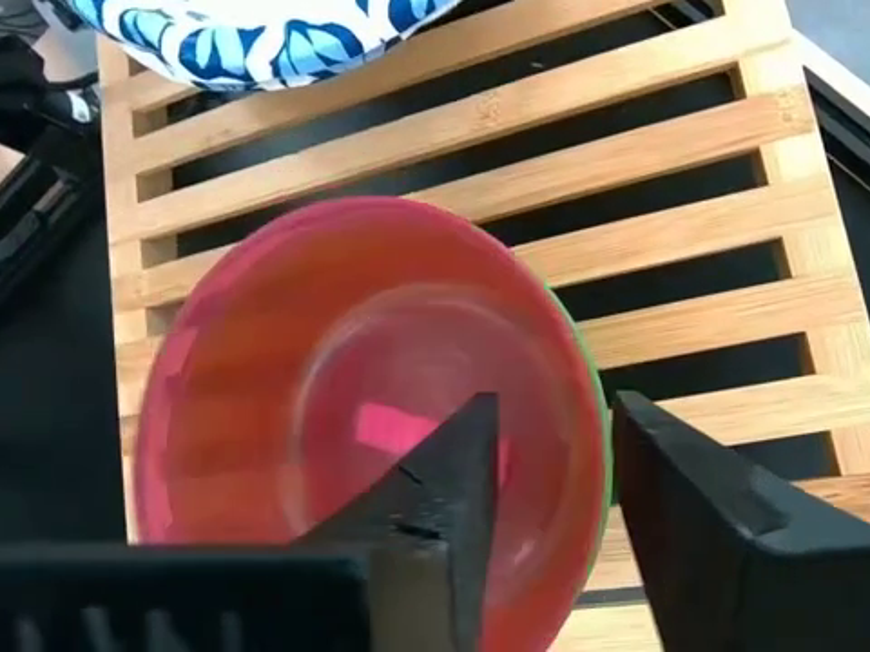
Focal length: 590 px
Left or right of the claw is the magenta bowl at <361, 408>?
left
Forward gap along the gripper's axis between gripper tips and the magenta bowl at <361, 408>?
0.055 metres
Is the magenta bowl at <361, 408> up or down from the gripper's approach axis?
down
